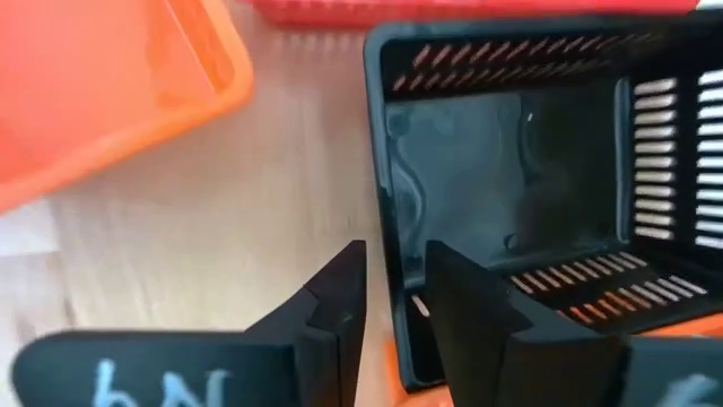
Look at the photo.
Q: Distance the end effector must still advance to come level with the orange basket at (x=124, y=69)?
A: 4.9 cm
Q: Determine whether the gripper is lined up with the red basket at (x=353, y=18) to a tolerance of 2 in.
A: No
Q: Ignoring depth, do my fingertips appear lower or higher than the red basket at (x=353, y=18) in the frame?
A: Lower
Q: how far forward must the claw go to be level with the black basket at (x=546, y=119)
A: 8.7 cm
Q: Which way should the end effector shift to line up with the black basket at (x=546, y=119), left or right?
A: Right
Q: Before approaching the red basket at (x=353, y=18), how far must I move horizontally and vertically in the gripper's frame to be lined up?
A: Left: 1.3 cm, up: 7.5 cm
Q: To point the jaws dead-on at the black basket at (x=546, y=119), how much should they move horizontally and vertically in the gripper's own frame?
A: Right: 8.2 cm, up: 3.3 cm
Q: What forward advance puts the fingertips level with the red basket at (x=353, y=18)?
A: 7.1 cm
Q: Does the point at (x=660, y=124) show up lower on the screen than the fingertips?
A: No
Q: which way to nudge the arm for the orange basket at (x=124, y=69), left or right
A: Left
